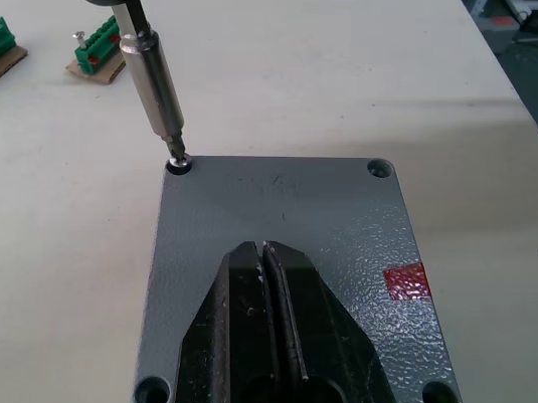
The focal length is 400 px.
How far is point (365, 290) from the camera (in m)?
0.099
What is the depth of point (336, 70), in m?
0.238
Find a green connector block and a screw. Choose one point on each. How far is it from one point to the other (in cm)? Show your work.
Green connector block: at (103, 43), depth ~ 23.0 cm
Screw: at (77, 35), depth ~ 21.7 cm
Gap in the image plane ~ 1.0 cm
Depth gap = 23.0 - 21.7 = 1.3 cm
Straight-line distance = sqrt(gap in the image plane**2 + depth gap**2) = sqrt(1.0**2 + 1.3**2) = 1.6 cm
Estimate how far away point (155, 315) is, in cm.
9.5
